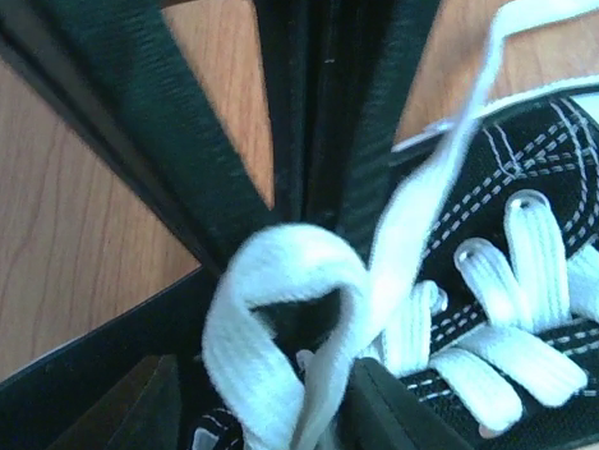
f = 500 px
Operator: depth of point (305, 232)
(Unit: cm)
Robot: About 7.3 cm from the camera.
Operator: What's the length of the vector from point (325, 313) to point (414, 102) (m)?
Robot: 0.110 m or so.
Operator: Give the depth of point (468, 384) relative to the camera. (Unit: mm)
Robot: 105 mm.
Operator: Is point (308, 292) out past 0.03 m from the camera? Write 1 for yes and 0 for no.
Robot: 1
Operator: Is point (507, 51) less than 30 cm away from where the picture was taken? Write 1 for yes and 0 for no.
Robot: 1
